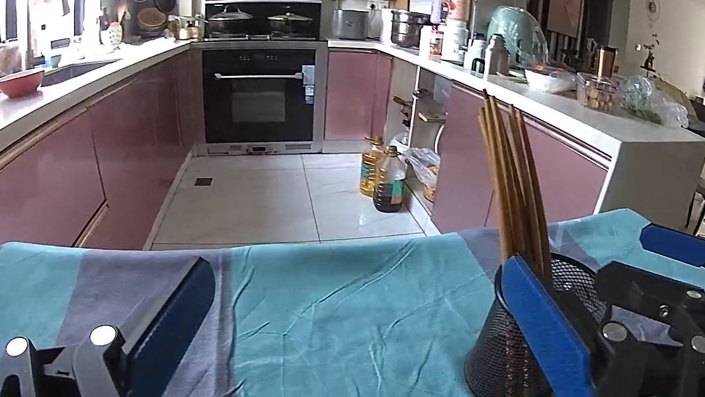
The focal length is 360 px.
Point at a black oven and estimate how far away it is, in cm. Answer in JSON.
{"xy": [262, 90], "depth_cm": 222.4}
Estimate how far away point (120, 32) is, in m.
1.76
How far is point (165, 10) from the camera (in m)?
2.22
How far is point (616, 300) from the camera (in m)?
0.11
